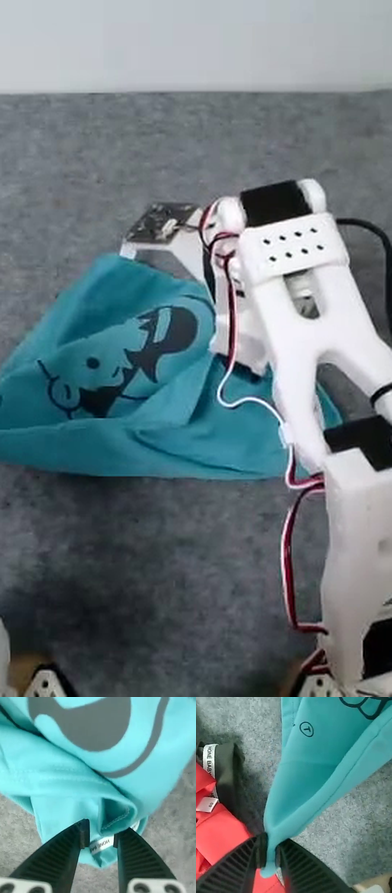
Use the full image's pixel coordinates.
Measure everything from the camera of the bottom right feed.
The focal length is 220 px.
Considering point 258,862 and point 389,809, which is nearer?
point 258,862

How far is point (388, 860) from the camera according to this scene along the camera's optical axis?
0.689 ft

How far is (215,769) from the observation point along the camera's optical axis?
0.544ft

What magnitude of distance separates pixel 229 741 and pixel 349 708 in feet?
0.34

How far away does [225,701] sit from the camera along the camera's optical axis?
188 mm

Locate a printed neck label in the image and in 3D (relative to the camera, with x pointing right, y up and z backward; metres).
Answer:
(210, 758), at (-0.064, 0.028, -0.165)

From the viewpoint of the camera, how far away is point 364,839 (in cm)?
20.7

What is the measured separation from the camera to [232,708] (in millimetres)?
189

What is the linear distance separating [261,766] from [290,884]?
130 mm

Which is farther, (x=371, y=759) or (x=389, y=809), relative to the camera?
(x=389, y=809)

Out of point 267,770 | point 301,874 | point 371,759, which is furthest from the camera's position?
point 267,770

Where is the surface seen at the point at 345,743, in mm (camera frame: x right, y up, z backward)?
(40, 40, -178)

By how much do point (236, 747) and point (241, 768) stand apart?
0.069 ft

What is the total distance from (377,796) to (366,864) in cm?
6.4

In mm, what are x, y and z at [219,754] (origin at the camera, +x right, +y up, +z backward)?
(-58, 32, -169)

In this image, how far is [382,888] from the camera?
20.9cm

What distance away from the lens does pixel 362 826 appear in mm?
205

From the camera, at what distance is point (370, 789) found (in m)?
0.20
